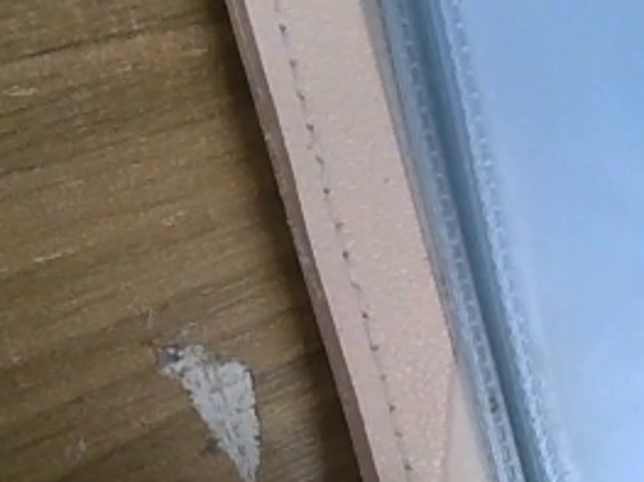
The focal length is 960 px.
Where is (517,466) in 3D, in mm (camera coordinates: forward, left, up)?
(96, -20, -23)

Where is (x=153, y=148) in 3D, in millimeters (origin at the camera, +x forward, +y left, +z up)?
(90, 15, 8)

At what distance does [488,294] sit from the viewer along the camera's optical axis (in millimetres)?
94

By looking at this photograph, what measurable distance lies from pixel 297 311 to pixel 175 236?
0.045 feet

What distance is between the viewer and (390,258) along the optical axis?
0.094 m

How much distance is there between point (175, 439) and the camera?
0.089 m

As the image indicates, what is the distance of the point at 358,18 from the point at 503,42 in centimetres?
1.4

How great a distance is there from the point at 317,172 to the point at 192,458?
1.14 inches

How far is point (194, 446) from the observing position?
89 mm

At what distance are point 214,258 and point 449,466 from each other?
0.031 m

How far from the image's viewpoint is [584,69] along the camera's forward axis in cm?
9.6

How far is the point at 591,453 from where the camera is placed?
0.095m

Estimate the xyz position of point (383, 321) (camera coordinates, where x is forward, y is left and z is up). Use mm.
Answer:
(93, -6, -8)

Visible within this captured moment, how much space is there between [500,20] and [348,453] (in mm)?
45

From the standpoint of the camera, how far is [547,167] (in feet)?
0.310

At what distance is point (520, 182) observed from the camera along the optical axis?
0.094 meters

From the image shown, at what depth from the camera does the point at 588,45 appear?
0.097 m
